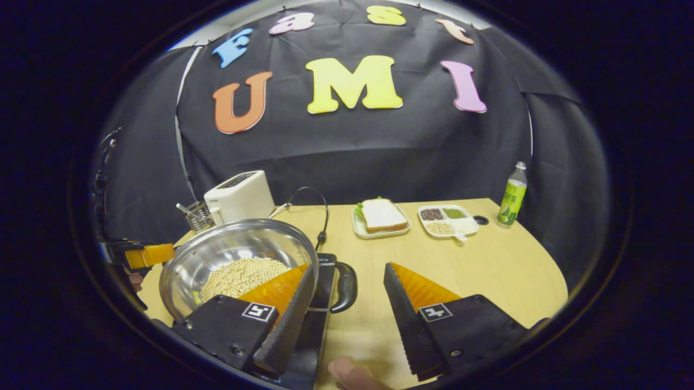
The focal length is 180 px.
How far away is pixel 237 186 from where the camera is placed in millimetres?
387

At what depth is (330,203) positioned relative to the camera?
73.9 centimetres

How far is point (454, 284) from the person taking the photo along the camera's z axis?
0.247 meters

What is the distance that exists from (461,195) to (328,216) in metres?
0.606

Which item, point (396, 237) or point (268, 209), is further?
point (268, 209)

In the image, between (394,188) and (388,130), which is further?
(394,188)

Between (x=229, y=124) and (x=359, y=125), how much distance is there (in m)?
0.562

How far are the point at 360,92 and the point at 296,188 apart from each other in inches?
20.31

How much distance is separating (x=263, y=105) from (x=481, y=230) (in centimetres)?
91.5

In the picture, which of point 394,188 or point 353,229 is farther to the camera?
point 394,188

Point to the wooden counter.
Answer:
(488, 271)

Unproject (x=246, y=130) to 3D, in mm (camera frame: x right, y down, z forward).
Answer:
(-421, -324, 585)

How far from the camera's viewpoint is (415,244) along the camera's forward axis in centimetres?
37.9

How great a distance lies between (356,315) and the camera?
216 mm

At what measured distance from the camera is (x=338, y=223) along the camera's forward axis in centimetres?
49.6

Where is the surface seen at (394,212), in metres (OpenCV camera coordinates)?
(0.129, 0.042, 0.468)

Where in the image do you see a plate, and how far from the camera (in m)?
(387, 234), 0.417 m

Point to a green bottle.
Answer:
(512, 195)

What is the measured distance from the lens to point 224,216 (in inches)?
14.33

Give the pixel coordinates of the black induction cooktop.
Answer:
(320, 313)

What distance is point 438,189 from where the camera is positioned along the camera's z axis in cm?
68.4
